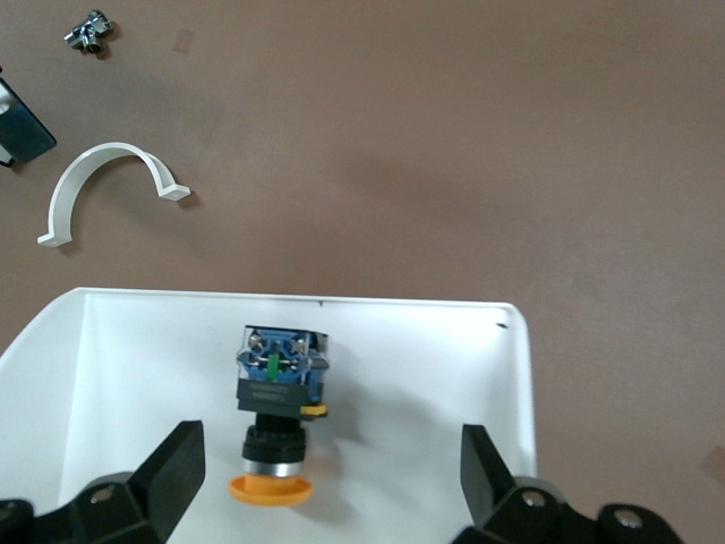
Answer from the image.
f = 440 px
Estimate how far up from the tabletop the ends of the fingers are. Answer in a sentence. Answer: I'd estimate 265 millimetres.
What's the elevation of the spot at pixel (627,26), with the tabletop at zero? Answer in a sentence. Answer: Its height is 0 millimetres.
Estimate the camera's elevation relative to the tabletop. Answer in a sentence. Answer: It's 427 millimetres up.
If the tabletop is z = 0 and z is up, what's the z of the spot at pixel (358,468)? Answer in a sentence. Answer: It's 204 millimetres up.
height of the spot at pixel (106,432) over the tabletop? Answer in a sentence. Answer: Its height is 200 millimetres.
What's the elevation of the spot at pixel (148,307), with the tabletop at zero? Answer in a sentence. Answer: Its height is 204 millimetres.
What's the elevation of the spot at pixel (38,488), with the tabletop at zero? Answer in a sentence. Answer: Its height is 225 millimetres.
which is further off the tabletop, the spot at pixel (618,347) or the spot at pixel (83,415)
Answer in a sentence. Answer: It's the spot at pixel (83,415).
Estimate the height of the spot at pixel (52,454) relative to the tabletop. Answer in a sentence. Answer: Its height is 219 millimetres.
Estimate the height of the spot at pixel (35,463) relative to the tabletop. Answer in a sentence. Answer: Its height is 228 millimetres.
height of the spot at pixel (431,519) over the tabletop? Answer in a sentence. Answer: It's 202 millimetres up.
